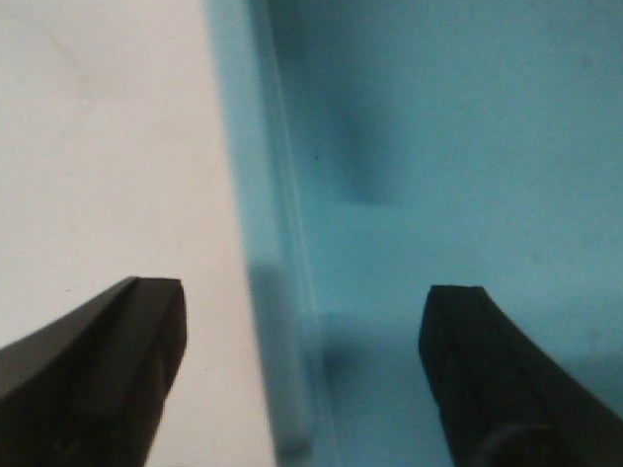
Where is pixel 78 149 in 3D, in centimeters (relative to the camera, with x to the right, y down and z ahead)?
(-9.2, -3.3, 19.0)

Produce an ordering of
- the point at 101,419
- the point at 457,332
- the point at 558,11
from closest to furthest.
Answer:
1. the point at 101,419
2. the point at 457,332
3. the point at 558,11

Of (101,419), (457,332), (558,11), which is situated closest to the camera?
(101,419)

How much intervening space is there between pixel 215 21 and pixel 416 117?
3.24 inches

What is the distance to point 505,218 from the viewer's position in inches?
7.14

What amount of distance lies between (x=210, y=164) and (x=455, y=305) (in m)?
0.117

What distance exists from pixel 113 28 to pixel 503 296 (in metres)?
0.178

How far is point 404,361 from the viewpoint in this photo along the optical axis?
194 millimetres

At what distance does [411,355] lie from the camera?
0.193m

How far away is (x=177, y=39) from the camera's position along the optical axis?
183 millimetres

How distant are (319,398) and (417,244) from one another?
7.1 cm

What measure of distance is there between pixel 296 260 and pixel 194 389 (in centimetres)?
6.8

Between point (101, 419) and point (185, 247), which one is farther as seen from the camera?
point (185, 247)

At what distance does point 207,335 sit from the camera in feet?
0.641

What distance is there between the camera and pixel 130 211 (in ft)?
0.631

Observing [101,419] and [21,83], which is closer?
[101,419]

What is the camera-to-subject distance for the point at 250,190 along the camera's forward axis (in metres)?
0.182

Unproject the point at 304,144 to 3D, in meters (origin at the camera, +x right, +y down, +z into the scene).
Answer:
(-0.003, -0.033, 0.182)

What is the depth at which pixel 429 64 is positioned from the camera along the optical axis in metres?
0.174

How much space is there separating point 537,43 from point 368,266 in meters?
0.098

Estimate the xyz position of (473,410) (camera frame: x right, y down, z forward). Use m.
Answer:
(0.026, 0.029, 0.082)

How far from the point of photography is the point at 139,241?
19.3 cm

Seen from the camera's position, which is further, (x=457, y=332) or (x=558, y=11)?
(x=558, y=11)
